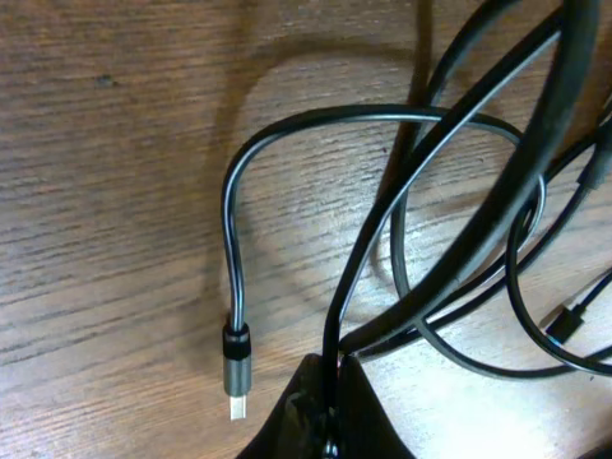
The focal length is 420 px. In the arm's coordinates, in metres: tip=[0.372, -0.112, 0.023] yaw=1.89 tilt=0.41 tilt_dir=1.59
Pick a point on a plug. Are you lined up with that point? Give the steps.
Plug: at (235, 338)
Going straight down, the gripper lands at: (291, 286)
Gap right in the picture ≈ -0.019 m
Gap up in the picture ≈ -0.012 m
Picture right, in the arm's axes = (cos(yaw), sin(yaw)) = (cos(1.89), sin(1.89)) = (-0.314, 0.949)
Picture up, in the arm's axes = (-sin(yaw), cos(yaw)) = (-0.949, -0.314)
Move = gap right × picture right + gap up × picture up = -0.019 × (-0.314, 0.949) + (-0.012) × (-0.949, -0.314) = (0.017, -0.014) m
New position = tip + move = (0.372, -0.112) + (0.017, -0.014) = (0.389, -0.126) m
Distance to move = √(0.017² + (-0.014)²) = 0.022 m
Lined up (within 0.02 m)? 0.022 ≥ 0.02, so no
